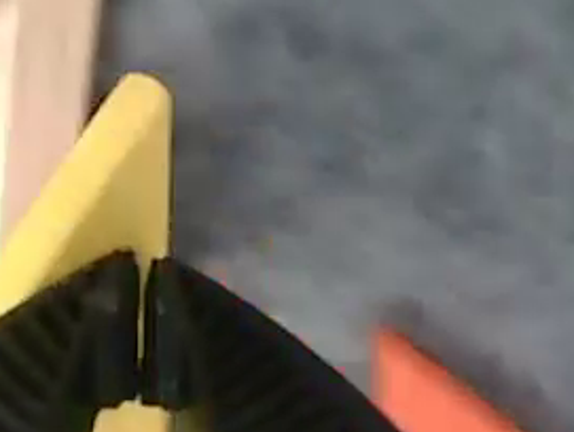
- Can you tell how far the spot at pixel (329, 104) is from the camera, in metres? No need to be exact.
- About 0.13 metres.
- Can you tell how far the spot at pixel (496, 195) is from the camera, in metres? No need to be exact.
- About 0.14 metres.
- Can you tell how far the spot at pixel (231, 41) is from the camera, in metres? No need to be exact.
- About 0.12 metres.
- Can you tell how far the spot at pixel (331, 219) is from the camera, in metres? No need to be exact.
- About 0.13 metres.
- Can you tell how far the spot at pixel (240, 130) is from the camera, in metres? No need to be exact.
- About 0.13 metres.
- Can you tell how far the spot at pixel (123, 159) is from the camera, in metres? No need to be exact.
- About 0.12 metres.
